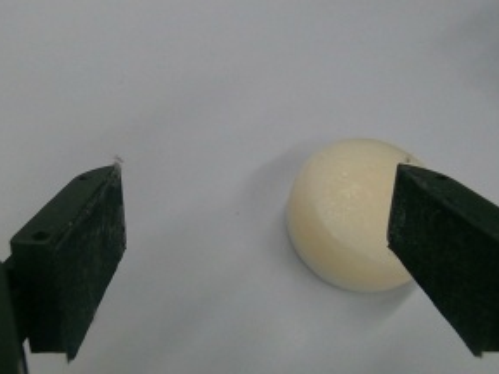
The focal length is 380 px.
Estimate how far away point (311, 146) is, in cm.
21.4
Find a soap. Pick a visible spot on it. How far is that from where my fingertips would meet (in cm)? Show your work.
Where the fingertips would meet: pixel (250, 191), depth ≈ 11.4 cm
Soap: pixel (338, 205), depth ≈ 15.2 cm
Ahead = object depth - fingertip depth = 15.2 - 11.4 = 3.8 cm
Right of the fingertips ≈ 3.9 cm
Down from the fingertips ≈ 0.8 cm
Total distance = √(ahead² + right² + down²) = √(3.8² + 3.9² + 0.8²) = 5.5 cm
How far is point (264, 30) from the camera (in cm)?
27.0
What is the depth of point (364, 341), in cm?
15.6
